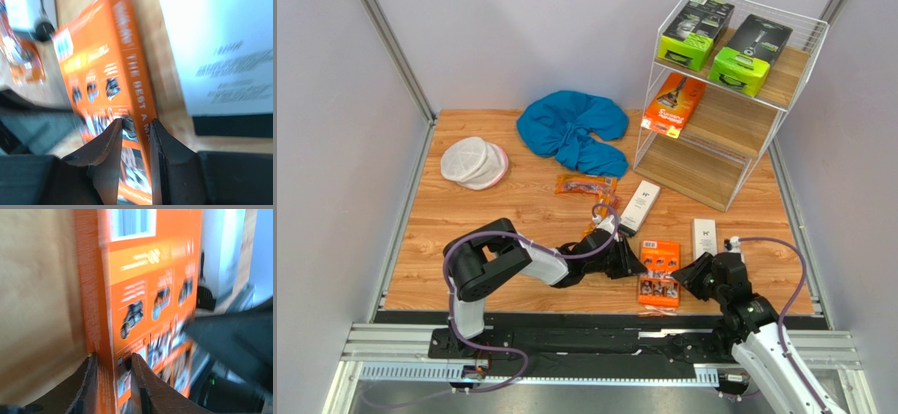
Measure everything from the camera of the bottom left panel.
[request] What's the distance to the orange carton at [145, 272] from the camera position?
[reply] Estimated at 5.5 in.
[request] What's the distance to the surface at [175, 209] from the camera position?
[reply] Estimated at 6.1 in.
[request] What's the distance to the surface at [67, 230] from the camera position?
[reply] Estimated at 4.8 in.
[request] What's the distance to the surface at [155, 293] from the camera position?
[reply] Estimated at 6.0 in.
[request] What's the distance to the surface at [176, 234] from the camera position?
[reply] Estimated at 6.3 in.
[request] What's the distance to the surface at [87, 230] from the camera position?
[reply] Estimated at 4.6 in.
